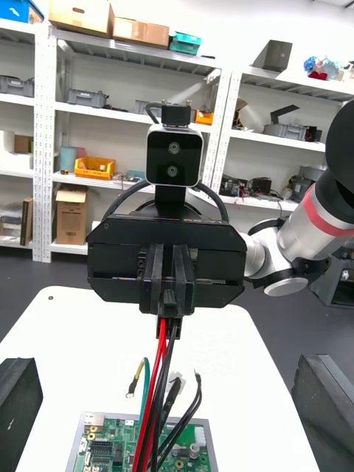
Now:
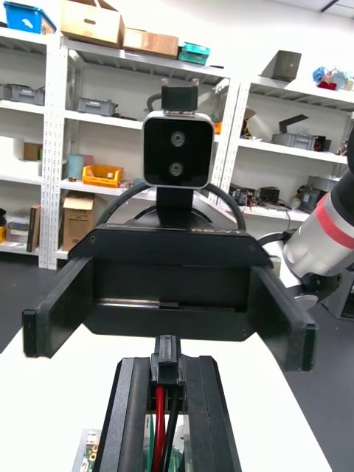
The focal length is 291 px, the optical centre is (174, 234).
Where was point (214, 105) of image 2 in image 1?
[206, 96]
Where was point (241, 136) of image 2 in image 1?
[233, 127]
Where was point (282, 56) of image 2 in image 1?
[273, 46]
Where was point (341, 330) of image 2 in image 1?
[331, 316]
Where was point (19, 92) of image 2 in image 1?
[8, 83]
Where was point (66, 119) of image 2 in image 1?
[56, 111]
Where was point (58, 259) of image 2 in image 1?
[52, 252]
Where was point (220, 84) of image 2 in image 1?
[211, 74]
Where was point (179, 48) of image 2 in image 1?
[170, 38]
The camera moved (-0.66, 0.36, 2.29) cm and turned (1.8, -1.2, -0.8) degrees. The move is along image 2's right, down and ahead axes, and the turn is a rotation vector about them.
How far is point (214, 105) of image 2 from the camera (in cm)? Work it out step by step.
Match in image 1: (206, 96)
Lens distortion: small
Corrected for the turn = (206, 96) rotated by (-1.8, 1.2, 0.8) degrees = (214, 107)
Shift in y = 107 − 105 = 2 px, too small to triangulate
Depth by eye ≈ 295.8 cm
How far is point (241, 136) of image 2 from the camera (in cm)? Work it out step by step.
Match in image 1: (233, 127)
Lens distortion: small
Corrected for the turn = (233, 127) rotated by (-1.8, 1.2, 0.8) degrees = (240, 138)
Shift in y = 138 − 136 = 2 px, too small to triangulate
Depth by eye ≈ 272.0 cm
